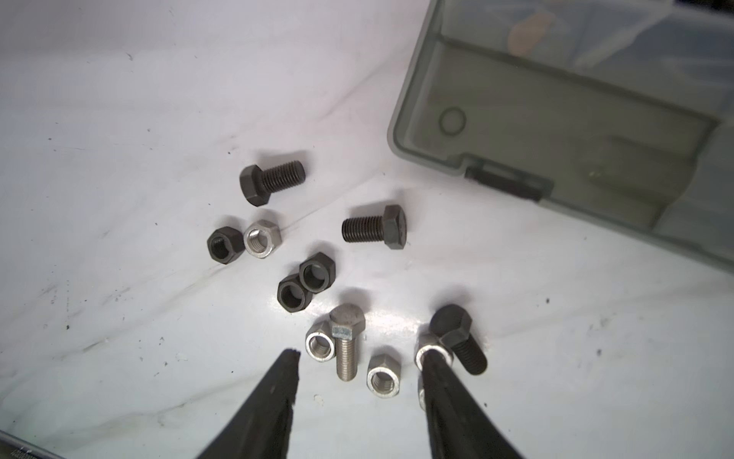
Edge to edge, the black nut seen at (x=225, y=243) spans 2.7 centimeters.
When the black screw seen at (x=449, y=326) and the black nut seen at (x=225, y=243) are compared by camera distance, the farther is the black nut.
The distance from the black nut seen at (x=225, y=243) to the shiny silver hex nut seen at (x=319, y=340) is 10.3 centimeters.
